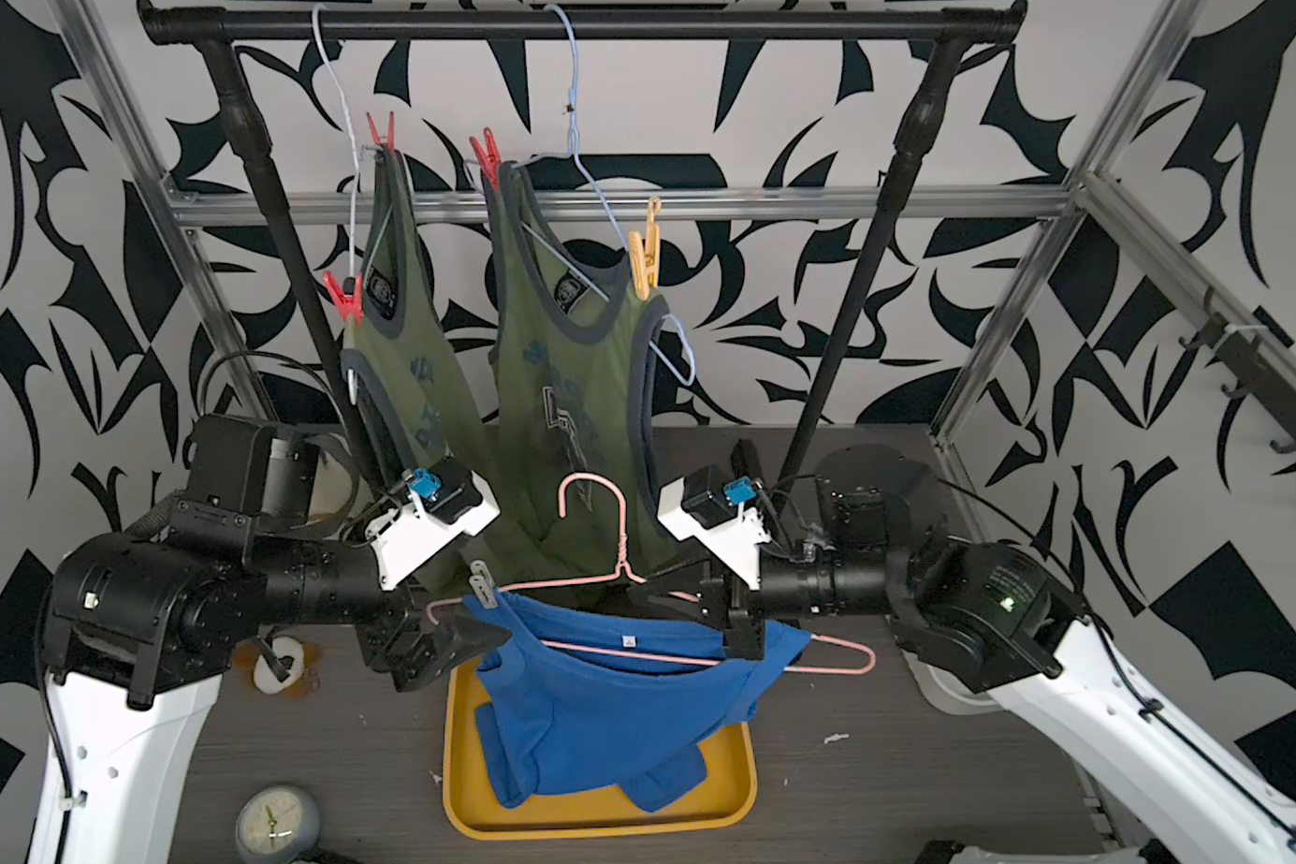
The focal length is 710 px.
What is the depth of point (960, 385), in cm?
118.7
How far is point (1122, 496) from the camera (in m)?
0.876
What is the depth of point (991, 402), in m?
1.154
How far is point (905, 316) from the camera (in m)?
1.109
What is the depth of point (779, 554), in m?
0.545
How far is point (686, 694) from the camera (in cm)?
63.8
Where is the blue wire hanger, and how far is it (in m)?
(673, 343), 1.162 m
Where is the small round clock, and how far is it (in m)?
(276, 827), 0.789 m
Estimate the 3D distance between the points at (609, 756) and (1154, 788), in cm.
54.8
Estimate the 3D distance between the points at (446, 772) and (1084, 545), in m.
0.871
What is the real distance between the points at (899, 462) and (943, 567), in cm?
8.3
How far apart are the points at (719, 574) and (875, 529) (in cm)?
11.2
